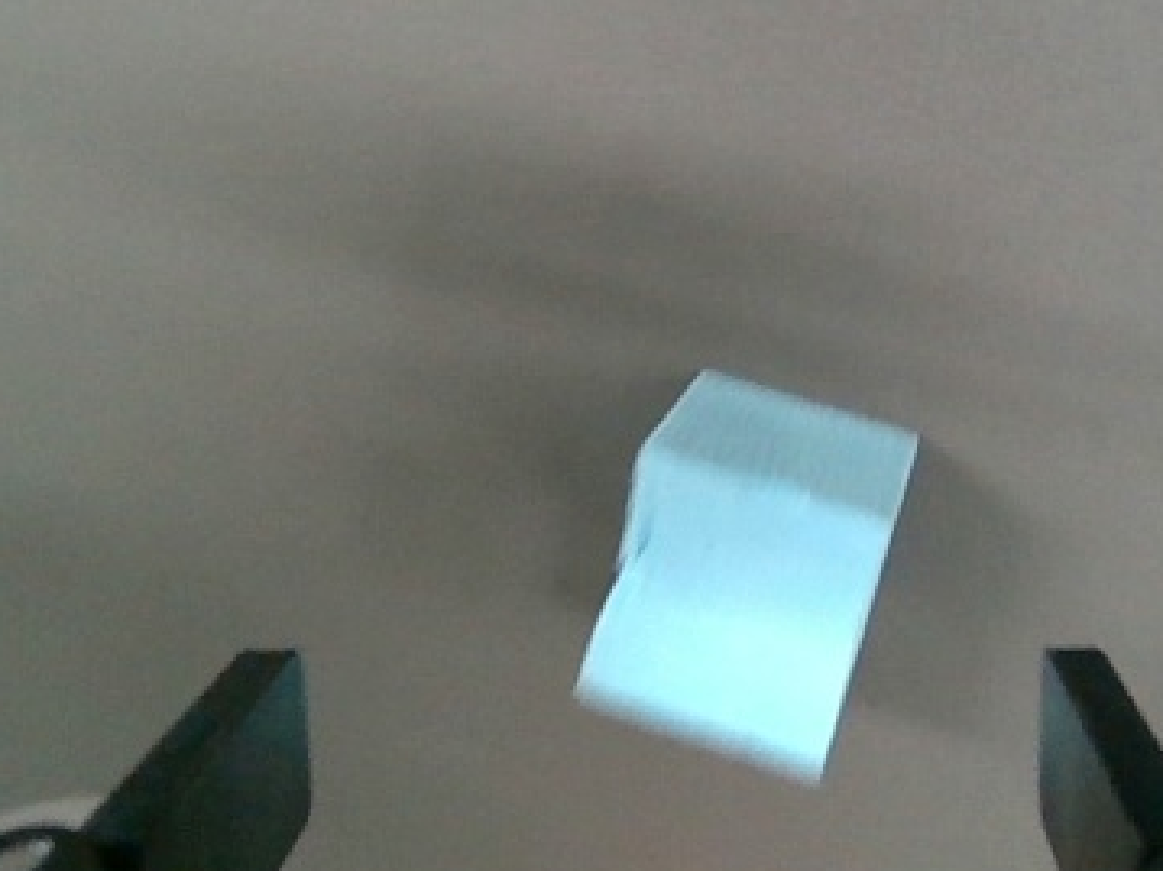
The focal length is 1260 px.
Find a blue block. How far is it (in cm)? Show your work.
Position in the image: (769, 490)
Edge pixels: (625, 537), (871, 608)
Size in pixels = √((871 - 625)² + (608 - 537)²) = 256 px
Real size ≈ 5.6 cm
Depth = focal length × real size / size in pixels = 1260 × 5.6 / 256 = 27.6 cm
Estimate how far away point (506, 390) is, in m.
0.342
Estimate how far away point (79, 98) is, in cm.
35.3
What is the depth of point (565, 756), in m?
0.360
